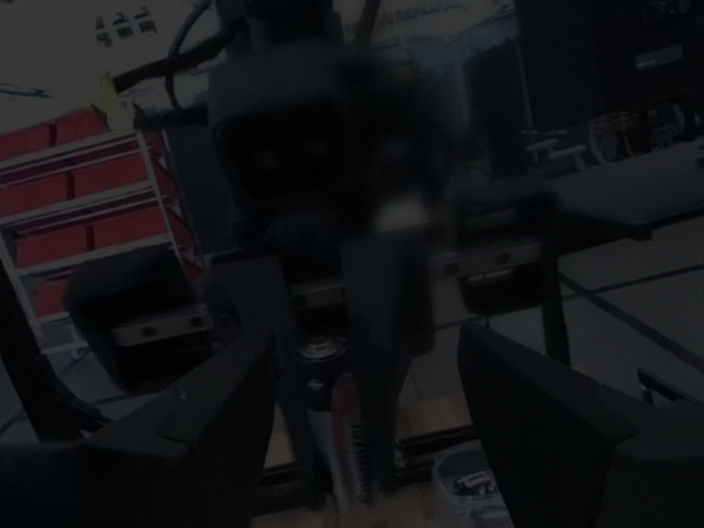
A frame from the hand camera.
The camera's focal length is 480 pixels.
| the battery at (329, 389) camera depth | 16.5 cm |
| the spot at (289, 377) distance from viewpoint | 16.6 cm |
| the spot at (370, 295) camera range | 15.9 cm |
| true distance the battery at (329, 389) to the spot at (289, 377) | 1.4 cm |
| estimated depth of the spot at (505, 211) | 18.3 cm |
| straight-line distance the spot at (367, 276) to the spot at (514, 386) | 8.2 cm |
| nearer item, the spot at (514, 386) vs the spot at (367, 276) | The spot at (514, 386) |
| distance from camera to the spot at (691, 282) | 277.8 cm |
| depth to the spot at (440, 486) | 58.4 cm |
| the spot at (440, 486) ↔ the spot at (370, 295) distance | 50.9 cm |
